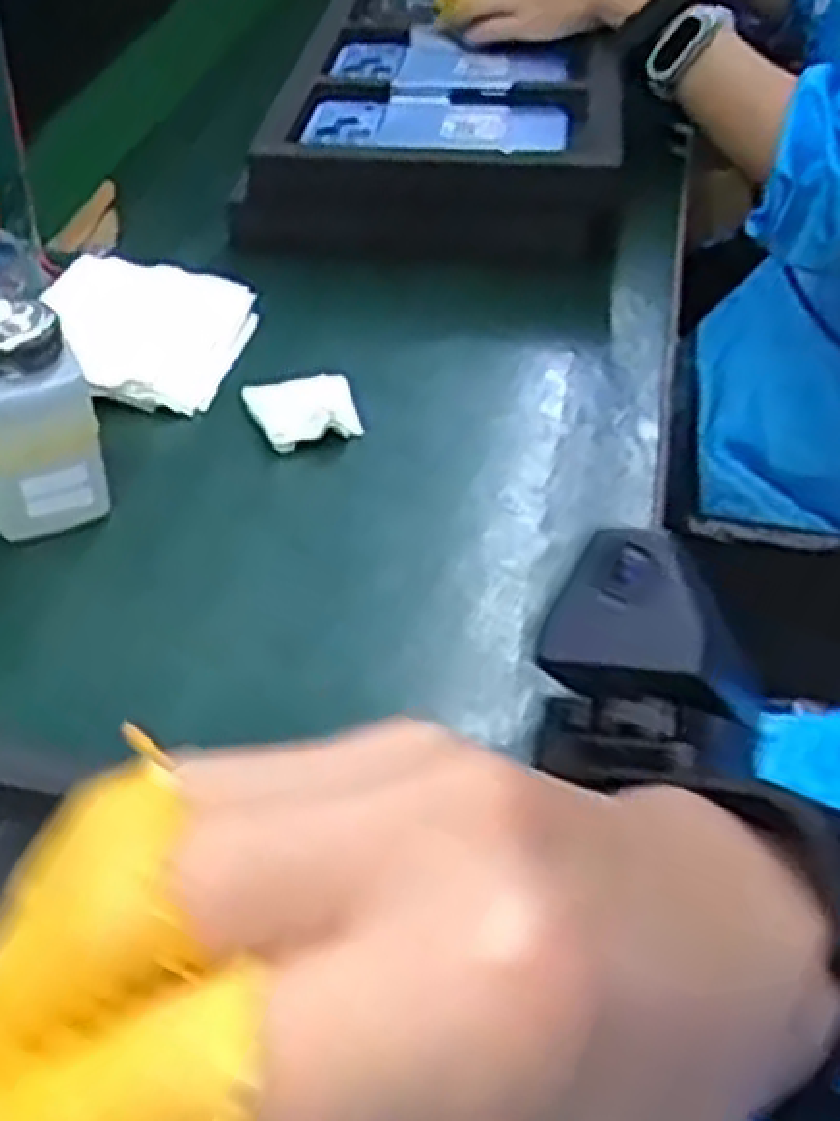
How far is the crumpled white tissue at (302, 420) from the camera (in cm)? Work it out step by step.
Edge pixels: (252, 422), (353, 398)
Physical size ≈ 5.3 cm
Size in the image = √((353 − 252)² + (422 − 398)²) = 104 px
Focal length ≈ 1320 px
Distance = focal length × physical size / size in the image = 1320 × 5.3 / 104 = 67.3 cm
